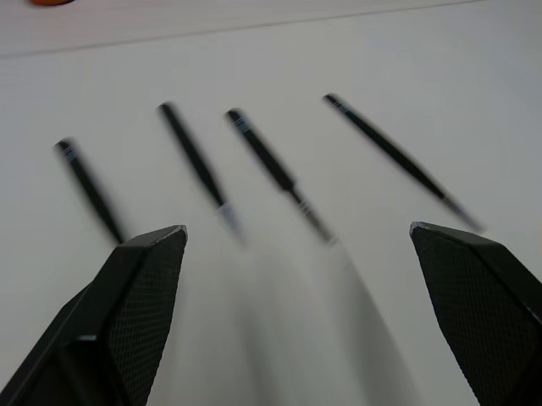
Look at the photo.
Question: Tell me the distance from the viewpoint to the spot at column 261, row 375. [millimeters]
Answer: The depth is 115mm.

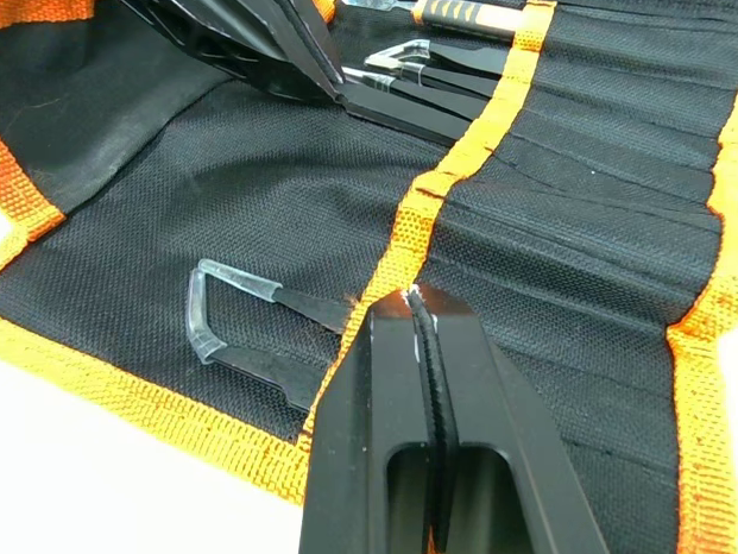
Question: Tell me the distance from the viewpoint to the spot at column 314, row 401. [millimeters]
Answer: The depth is 95mm.

